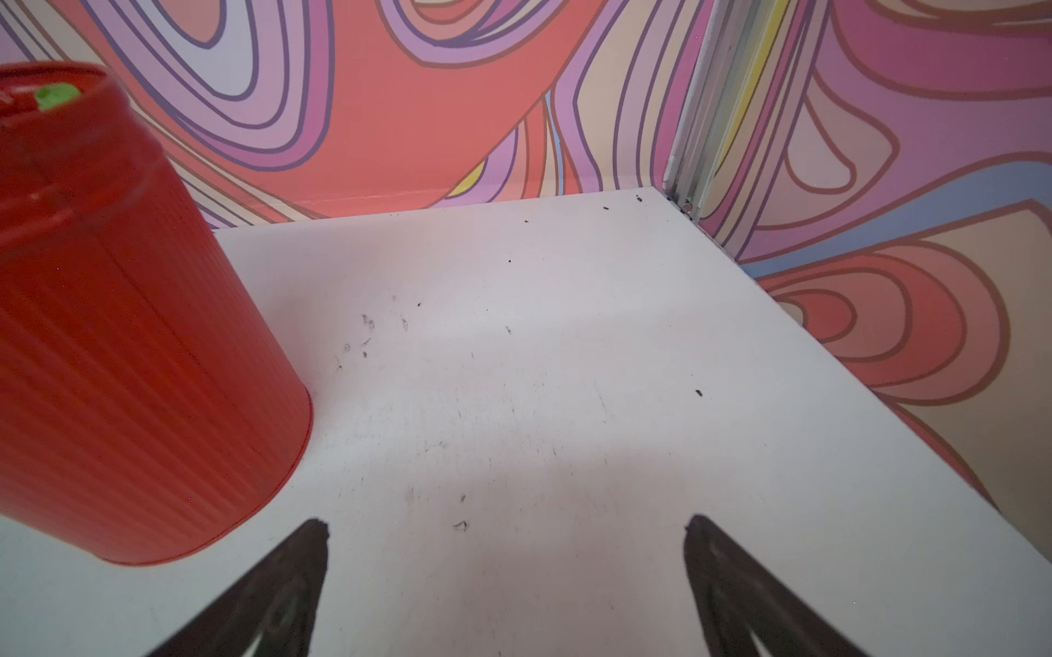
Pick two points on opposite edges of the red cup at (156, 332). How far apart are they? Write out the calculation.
True size ~ 16.0 cm
Edge pixels: (156, 140), (156, 563)
Apparent size = 563 - 140 = 423 px
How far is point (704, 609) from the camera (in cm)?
8.9
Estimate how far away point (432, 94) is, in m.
0.354
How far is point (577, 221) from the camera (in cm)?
37.5
